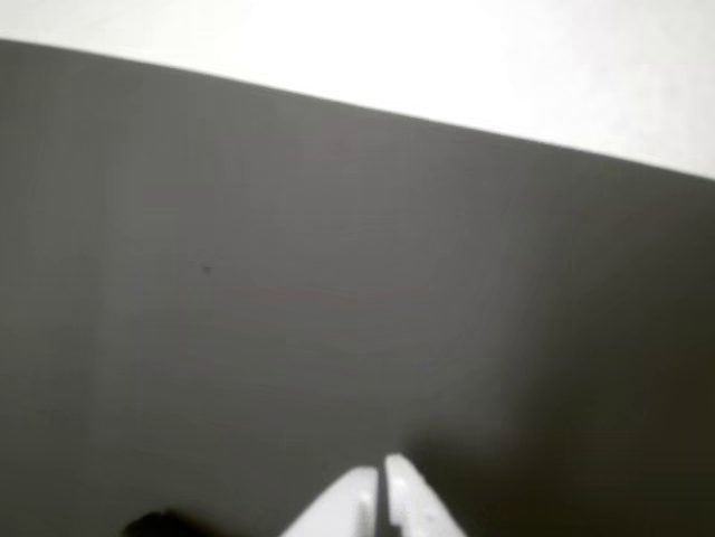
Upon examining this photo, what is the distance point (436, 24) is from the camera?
9.1cm

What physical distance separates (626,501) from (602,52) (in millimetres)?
105

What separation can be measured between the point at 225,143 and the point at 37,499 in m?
0.185

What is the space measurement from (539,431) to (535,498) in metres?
0.020

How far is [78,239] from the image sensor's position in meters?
0.132

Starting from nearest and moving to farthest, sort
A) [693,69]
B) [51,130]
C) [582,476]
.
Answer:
[693,69] < [582,476] < [51,130]

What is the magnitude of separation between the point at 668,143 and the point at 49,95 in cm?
17.4

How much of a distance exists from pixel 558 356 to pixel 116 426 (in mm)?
149

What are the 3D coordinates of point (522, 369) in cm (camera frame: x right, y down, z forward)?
(4.1, 2.3, 9.5)

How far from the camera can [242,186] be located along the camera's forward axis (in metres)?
0.109

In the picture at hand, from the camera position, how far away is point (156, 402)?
0.438 feet

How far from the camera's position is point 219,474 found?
0.430ft

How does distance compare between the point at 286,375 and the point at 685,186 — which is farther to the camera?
the point at 286,375

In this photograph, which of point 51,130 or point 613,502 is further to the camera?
point 51,130

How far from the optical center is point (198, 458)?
0.133 m

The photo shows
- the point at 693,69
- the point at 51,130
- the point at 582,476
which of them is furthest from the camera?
the point at 51,130

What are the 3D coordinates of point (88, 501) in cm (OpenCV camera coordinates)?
(-11.0, 9.4, 15.8)

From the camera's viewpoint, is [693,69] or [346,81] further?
[346,81]

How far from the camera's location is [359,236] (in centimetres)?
10.1

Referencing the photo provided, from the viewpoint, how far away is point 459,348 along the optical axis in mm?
98

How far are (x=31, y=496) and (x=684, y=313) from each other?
25.2 cm

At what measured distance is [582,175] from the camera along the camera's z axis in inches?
3.30

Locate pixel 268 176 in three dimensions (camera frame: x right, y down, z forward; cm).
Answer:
(-2.4, -2.7, 10.7)
